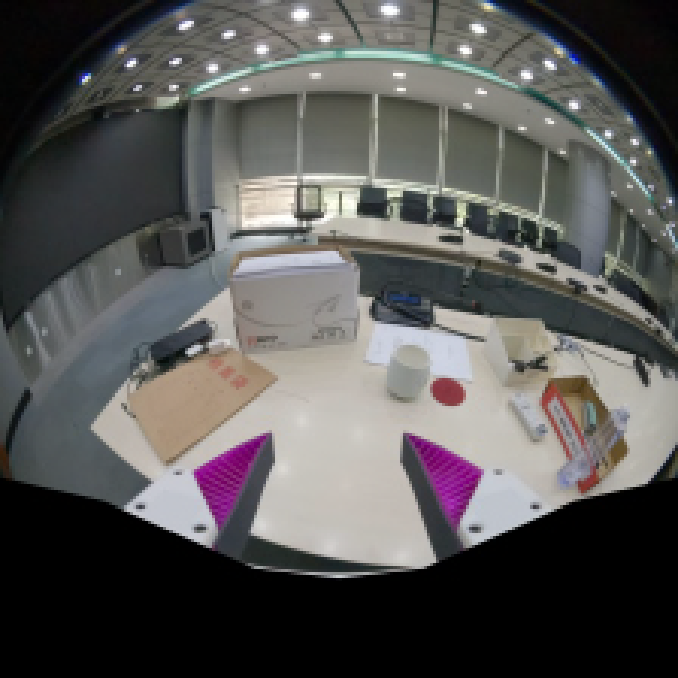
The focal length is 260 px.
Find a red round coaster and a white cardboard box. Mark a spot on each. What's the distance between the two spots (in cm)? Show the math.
Red round coaster: pixel (446, 391), depth ≈ 59.6 cm
White cardboard box: pixel (301, 301), depth ≈ 62.7 cm
Offset in the image plane ≈ 41.4 cm
Depth offset = 62.7 - 59.6 = 3.1 cm
Straight-line distance = √(offset in the image plane² + depth offset²) = √(41.4² + 3.1²) = 41.5 cm
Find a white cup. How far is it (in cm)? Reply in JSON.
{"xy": [413, 379], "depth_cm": 53.2}
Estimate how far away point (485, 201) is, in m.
4.41
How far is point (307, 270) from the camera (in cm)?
59.4
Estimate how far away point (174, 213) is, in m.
3.26
